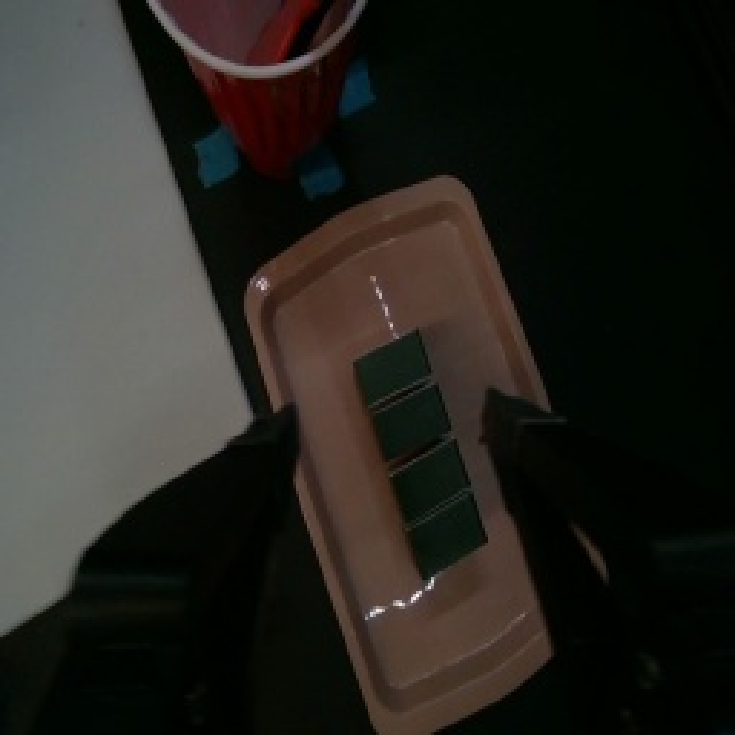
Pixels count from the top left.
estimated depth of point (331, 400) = 0.27 m.
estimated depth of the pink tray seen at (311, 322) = 0.28 m.
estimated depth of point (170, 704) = 0.07 m.
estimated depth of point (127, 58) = 0.29 m.
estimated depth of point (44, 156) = 0.28 m.
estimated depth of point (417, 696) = 0.25 m.
